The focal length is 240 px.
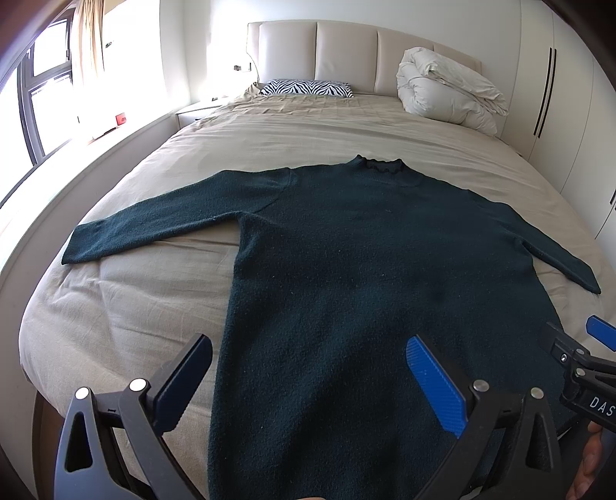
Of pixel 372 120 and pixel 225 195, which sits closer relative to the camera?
pixel 225 195

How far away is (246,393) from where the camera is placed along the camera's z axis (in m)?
0.157

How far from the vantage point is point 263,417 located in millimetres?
146

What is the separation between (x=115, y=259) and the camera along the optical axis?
0.829ft

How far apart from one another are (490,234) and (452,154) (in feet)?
1.397

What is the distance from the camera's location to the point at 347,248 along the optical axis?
0.264 metres

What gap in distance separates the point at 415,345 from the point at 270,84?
1828 millimetres

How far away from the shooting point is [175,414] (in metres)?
0.064

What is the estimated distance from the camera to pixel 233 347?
7.08 inches

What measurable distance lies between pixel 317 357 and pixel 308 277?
0.084 m

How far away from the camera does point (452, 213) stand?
32.9 centimetres

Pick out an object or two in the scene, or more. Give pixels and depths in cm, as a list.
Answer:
- zebra-print pillow (308, 87): 126.4 cm
- dark teal knit sweater (370, 262): 25.2 cm
- rolled white duvet (447, 90): 84.4 cm
- bed (154, 300): 20.4 cm

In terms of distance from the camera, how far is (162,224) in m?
0.299

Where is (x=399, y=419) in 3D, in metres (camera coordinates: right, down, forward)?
(0.071, 0.120, 0.146)

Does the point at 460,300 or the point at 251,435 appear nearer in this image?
the point at 251,435

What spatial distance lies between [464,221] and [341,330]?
0.282 m

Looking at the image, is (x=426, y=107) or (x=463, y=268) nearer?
(x=463, y=268)

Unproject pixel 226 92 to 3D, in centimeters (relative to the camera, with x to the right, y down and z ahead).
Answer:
(-76.0, -163.1, 170.8)
